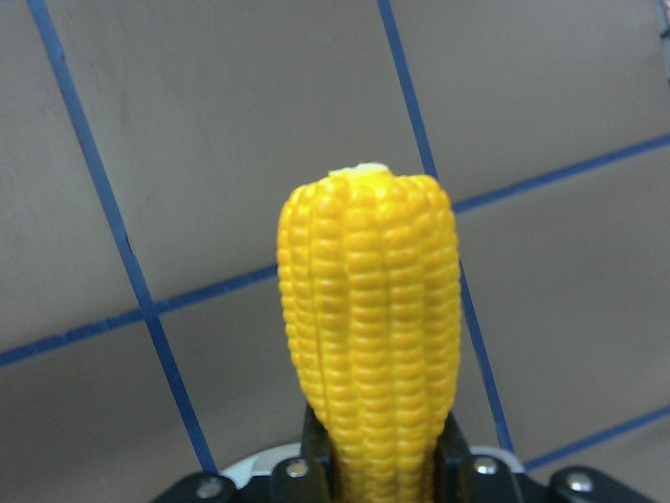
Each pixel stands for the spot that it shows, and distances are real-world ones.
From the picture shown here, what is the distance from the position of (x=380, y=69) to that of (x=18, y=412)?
0.36 m

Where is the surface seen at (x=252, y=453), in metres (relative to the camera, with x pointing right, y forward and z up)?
(-0.063, 0.363, -0.149)

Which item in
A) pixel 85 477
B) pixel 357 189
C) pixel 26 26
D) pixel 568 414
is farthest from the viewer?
pixel 568 414

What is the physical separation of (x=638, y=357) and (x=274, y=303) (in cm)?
28.6

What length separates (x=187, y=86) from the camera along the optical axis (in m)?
0.34

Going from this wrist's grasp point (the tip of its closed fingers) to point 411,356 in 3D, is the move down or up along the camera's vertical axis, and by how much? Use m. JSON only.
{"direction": "up", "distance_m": 0.033}

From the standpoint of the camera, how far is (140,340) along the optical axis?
0.35 meters

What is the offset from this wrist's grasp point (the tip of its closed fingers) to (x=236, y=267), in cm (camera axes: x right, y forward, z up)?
(-8.6, 18.9, 4.7)

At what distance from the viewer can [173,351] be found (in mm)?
352

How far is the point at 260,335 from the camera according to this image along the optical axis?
35.5cm

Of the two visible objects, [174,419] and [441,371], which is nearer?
[441,371]

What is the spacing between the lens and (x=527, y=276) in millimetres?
366

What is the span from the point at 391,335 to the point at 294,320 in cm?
2.5

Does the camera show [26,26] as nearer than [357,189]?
No

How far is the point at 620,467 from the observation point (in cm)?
38.6

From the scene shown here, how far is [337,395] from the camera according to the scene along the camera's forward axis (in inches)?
4.65

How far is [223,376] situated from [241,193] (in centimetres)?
13.4

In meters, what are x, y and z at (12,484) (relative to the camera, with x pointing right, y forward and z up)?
(-0.238, 0.352, -0.169)

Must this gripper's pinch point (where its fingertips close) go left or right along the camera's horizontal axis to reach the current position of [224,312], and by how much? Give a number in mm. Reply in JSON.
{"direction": "left", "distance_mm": 94}

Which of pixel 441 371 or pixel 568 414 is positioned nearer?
pixel 441 371

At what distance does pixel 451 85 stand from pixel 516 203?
9.9 cm

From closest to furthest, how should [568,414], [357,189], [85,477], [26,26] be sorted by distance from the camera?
[357,189], [26,26], [85,477], [568,414]

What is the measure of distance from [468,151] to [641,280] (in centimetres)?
16.9

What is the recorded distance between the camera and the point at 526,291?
367 millimetres

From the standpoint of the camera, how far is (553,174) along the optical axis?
1.183ft

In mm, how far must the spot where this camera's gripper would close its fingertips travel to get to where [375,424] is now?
46

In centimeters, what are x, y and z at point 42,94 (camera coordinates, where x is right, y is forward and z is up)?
(-20.2, 33.1, 10.8)
